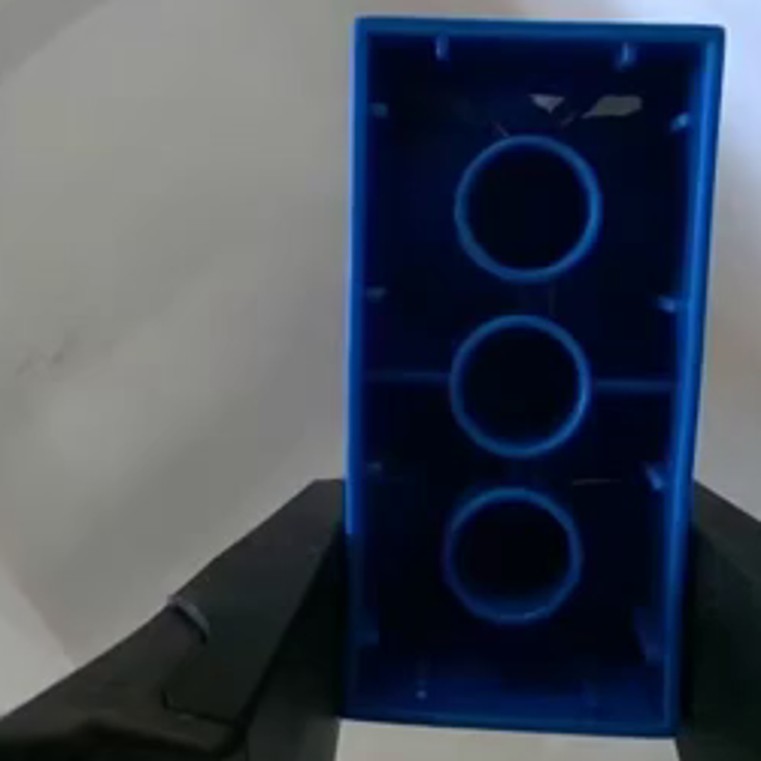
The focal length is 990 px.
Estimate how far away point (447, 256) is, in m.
0.090
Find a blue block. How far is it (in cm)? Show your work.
Location: (535, 122)
Edge pixels: (511, 726), (540, 23)
Apparent size = sqrt((540 - 511)**2 + (726 - 23)**2) = 704 px
Physical size ~ 6.2 cm
Distance from the camera = focal length * physical size / apparent size = 990 * 6.2 / 704 = 8.7 cm
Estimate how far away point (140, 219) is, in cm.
17.8
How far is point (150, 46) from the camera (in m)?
0.182
